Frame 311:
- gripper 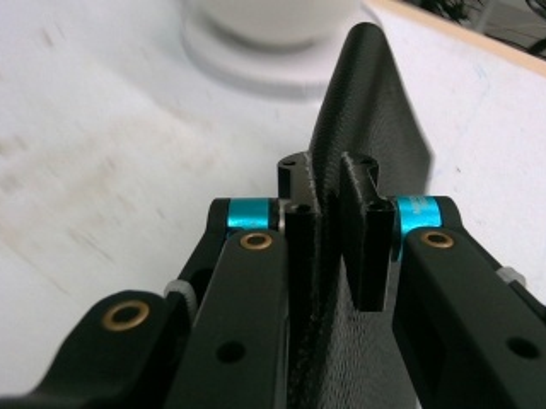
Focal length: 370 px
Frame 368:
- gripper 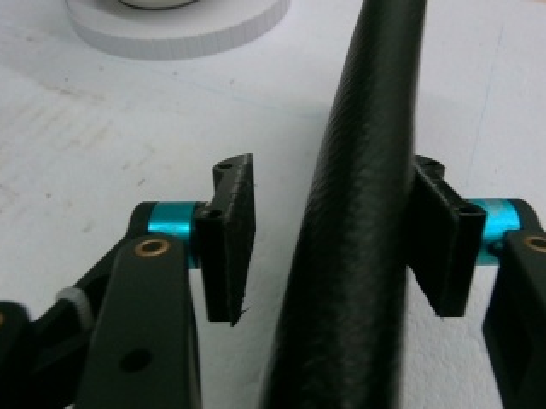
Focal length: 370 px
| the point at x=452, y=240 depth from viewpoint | 78 millimeters |
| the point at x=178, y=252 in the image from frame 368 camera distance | 75 millimeters |
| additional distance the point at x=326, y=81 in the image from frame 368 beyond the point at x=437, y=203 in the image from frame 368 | 142 millimeters |
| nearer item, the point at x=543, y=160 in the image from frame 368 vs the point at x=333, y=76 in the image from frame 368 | The point at x=543, y=160 in the image from frame 368 |
